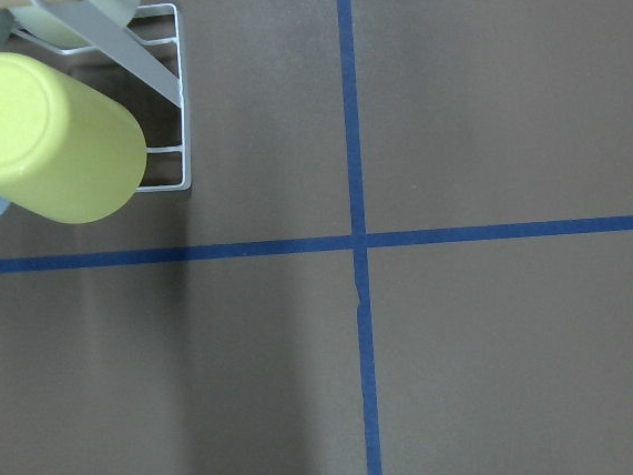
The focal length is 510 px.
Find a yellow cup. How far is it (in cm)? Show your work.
Pixel: (64, 148)
Endpoints: (19, 205), (80, 83)
Apparent size = sqrt((80 - 19)**2 + (205 - 83)**2) = 136 px
Real size ~ 6.3 cm
Depth = focal length * real size / apparent size = 510 * 6.3 / 136 = 23.6 cm
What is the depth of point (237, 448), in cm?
35.3
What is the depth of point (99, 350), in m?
0.360
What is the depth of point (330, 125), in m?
0.366
